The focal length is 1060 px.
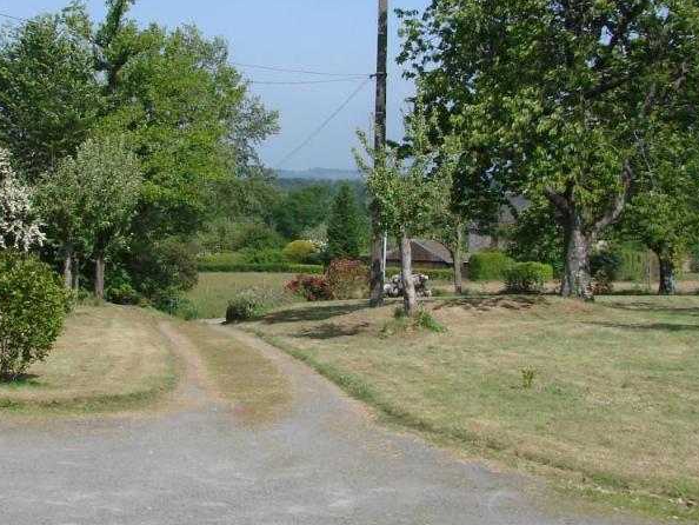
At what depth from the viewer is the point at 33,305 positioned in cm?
1525

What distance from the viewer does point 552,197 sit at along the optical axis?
30.3m

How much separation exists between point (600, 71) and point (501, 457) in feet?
65.7

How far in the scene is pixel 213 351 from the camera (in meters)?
24.6

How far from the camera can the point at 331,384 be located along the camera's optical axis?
18526mm

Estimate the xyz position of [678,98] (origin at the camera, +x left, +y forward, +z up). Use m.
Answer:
(-9.14, 31.02, 4.65)

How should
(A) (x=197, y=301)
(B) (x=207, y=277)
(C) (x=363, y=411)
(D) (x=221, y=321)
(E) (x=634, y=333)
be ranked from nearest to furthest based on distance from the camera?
(C) (x=363, y=411), (E) (x=634, y=333), (D) (x=221, y=321), (A) (x=197, y=301), (B) (x=207, y=277)

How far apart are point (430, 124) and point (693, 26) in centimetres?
701

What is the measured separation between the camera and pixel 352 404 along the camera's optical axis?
16.2 m

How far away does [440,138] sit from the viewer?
94.6ft

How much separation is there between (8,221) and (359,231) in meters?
37.3

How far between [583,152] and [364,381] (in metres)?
12.8

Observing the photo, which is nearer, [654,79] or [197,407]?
[197,407]

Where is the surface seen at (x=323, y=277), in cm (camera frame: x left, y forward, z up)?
(109, 4327, -58)

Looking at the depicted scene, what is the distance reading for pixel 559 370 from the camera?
1920 centimetres

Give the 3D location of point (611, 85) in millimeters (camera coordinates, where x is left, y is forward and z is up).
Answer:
(-7179, 30318, 4930)

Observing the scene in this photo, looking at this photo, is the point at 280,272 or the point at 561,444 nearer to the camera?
the point at 561,444

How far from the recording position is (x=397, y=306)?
2842 centimetres

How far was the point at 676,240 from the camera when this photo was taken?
46047 mm

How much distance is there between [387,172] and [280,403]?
31.2 ft

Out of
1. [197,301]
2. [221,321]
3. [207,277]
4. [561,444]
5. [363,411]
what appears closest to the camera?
[561,444]

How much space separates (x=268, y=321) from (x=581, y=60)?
1178 cm

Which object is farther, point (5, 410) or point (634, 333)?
point (634, 333)
